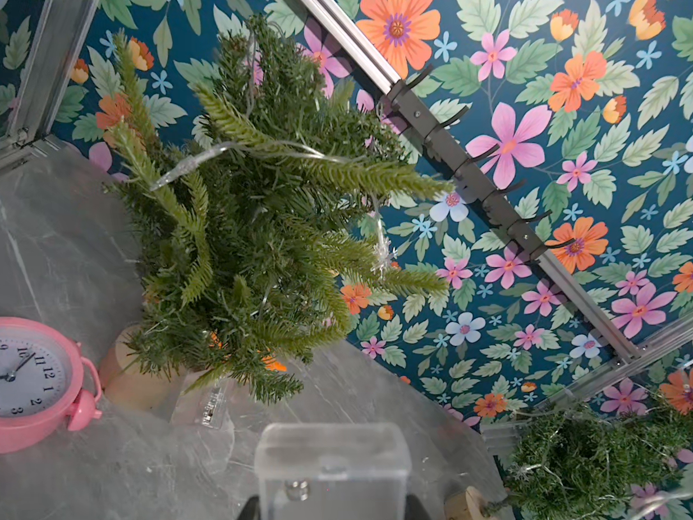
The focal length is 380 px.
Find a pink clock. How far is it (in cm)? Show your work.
Pixel: (4, 372)
Edge pixels: (1, 317), (13, 450)
Size in pixels = sqrt((13 - 1)**2 + (450 - 317)**2) = 134 px
Physical size ~ 11.0 cm
Depth = focal length * physical size / size in pixels = 380 * 11.0 / 134 = 31.2 cm
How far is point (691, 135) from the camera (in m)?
0.618
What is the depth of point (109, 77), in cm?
56.5
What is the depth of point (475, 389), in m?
0.974
